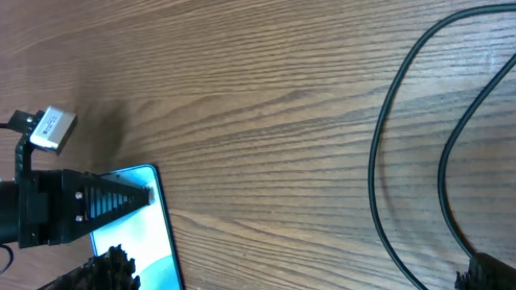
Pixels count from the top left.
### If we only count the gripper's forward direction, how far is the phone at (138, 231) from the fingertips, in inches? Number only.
8.7

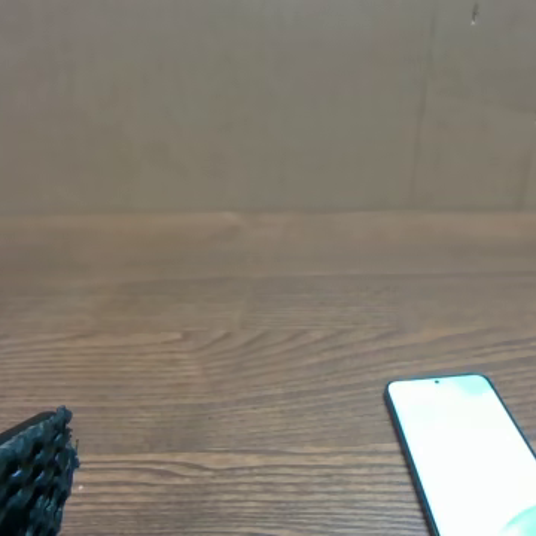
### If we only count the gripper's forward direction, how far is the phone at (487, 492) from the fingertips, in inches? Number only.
4.4

